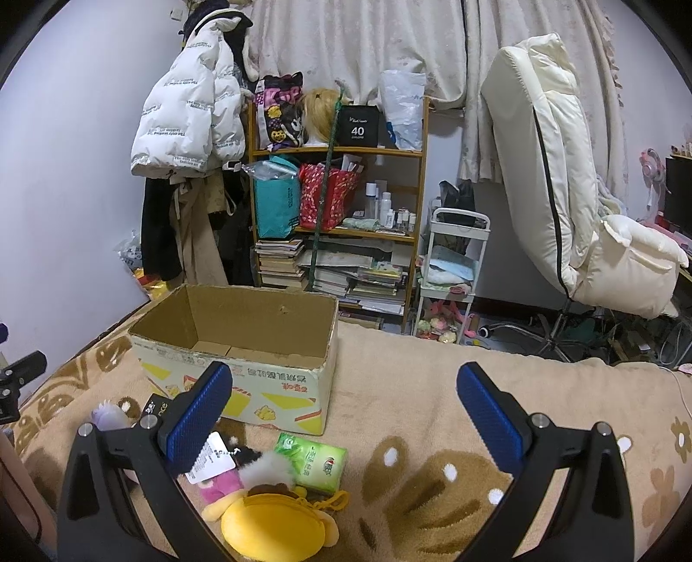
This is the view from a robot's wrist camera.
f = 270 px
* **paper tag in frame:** Y
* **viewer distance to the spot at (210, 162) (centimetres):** 85
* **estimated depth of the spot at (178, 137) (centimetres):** 64
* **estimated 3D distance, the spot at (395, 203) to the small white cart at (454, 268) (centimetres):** 43
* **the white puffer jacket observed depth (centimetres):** 64
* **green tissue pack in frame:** Y
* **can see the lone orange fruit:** N
